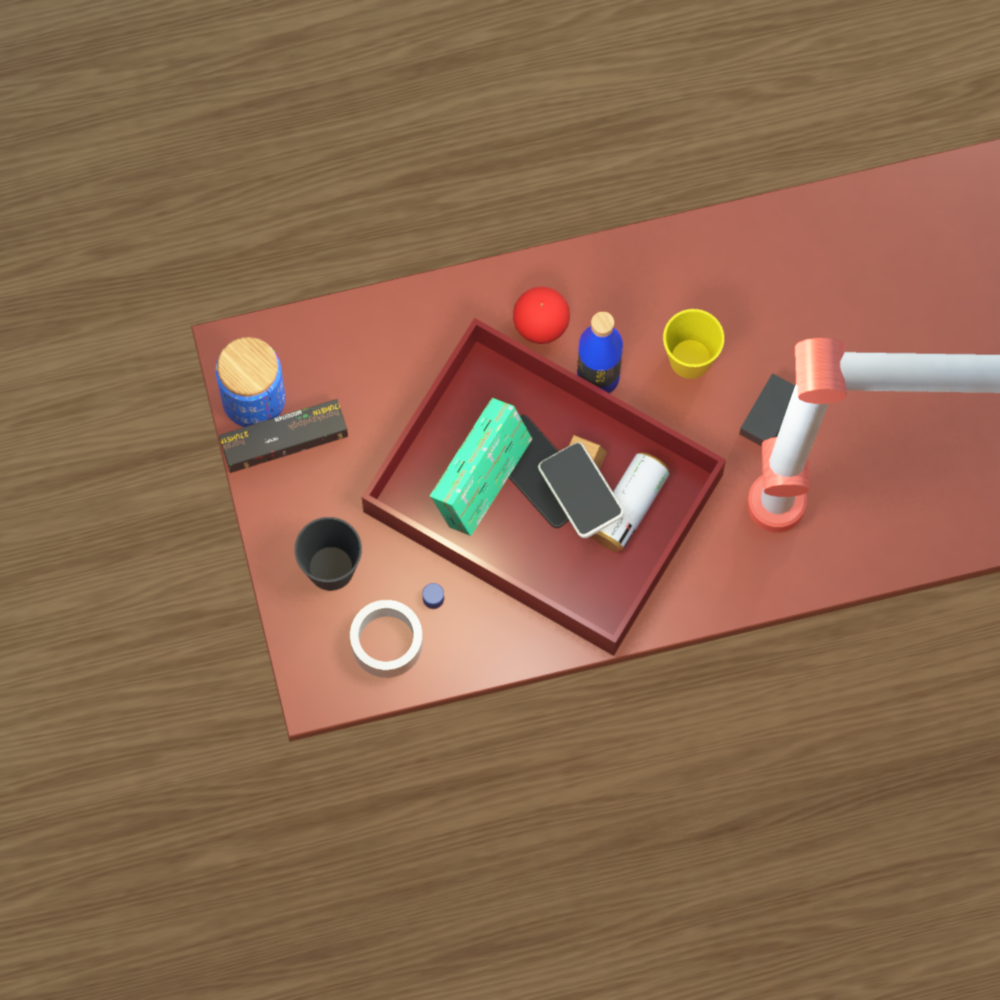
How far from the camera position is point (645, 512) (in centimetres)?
546.6

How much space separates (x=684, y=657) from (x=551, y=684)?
218 mm

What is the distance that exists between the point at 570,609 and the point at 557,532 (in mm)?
111

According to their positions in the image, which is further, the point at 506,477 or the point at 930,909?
the point at 930,909

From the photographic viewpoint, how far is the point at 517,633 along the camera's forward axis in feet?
17.888

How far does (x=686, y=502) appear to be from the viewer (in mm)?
5502

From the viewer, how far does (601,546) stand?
5.484 meters

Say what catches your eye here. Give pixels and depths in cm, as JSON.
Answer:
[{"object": "cup", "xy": [693, 342], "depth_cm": 556.6}, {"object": "cylinder", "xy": [433, 596], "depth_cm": 543.6}]

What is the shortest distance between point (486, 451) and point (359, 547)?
0.710 feet

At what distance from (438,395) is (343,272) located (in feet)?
3.568

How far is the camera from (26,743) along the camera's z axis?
6342mm

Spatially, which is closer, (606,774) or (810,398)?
(810,398)

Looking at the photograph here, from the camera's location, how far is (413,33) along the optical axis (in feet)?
21.932

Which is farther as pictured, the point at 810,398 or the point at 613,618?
the point at 613,618

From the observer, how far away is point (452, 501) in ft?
17.665

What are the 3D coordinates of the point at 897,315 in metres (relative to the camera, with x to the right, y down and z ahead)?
(0.556, -0.258, 5.582)

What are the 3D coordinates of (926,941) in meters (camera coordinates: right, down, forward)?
(0.669, 0.692, 6.255)

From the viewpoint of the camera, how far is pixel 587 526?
17.668 ft
